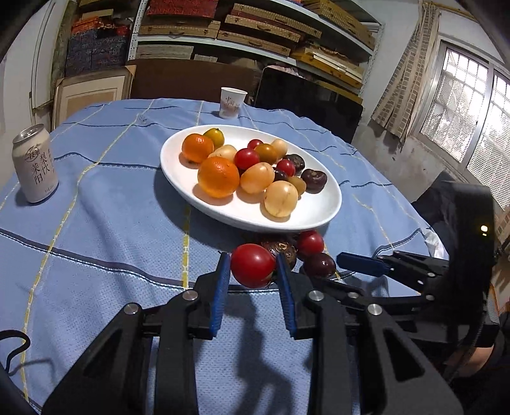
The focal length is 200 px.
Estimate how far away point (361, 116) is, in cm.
148.9
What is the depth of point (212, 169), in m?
0.195
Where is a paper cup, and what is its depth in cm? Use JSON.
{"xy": [233, 103], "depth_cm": 45.7}
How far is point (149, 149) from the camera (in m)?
0.280
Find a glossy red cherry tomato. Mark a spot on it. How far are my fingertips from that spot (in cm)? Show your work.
Where the fingertips would meet: pixel (251, 261), depth ≈ 13.1 cm
Glossy red cherry tomato: pixel (252, 266), depth ≈ 11.3 cm
Ahead = object depth − fingertip depth = 11.3 − 13.1 = -1.8 cm
Right of the fingertips ≈ 0.1 cm
Down from the fingertips ≈ -0.2 cm
Distance = √(ahead² + right² + down²) = √((-1.8)² + 0.1² + (-0.2)²) = 1.8 cm
